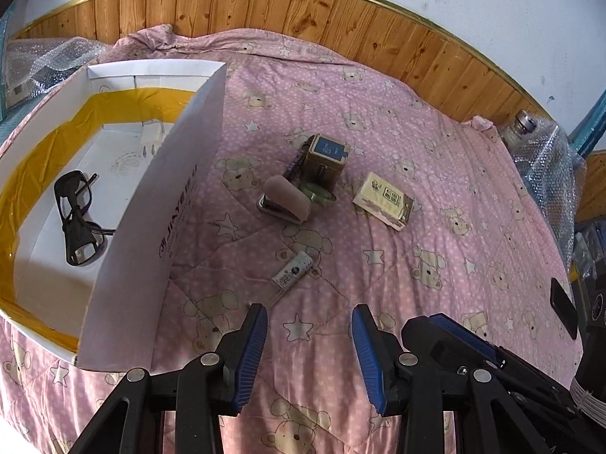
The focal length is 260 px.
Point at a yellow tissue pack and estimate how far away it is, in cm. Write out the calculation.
Pixel: (383, 200)
Edge pixels: (360, 186), (409, 217)
Apparent size = sqrt((409 - 360)**2 + (217 - 186)**2) = 58 px
Actual size ~ 7.4 cm
Depth = focal length * actual size / apparent size = 260 * 7.4 / 58 = 33.2 cm
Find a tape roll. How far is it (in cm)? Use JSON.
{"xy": [320, 193], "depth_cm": 29.4}
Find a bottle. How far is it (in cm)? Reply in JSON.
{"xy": [516, 133], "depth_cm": 49.1}
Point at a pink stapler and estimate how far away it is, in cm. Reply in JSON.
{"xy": [287, 204], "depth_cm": 27.3}
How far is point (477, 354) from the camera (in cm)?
9.1
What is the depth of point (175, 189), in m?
0.195
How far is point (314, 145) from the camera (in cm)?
29.6
